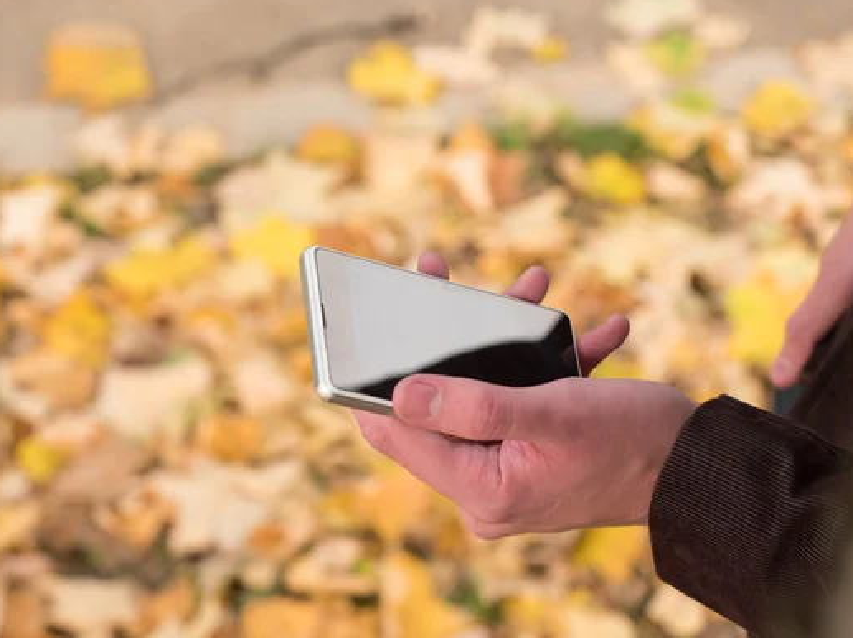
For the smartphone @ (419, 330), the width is 0.070 m.
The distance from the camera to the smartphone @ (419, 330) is 0.697 m.
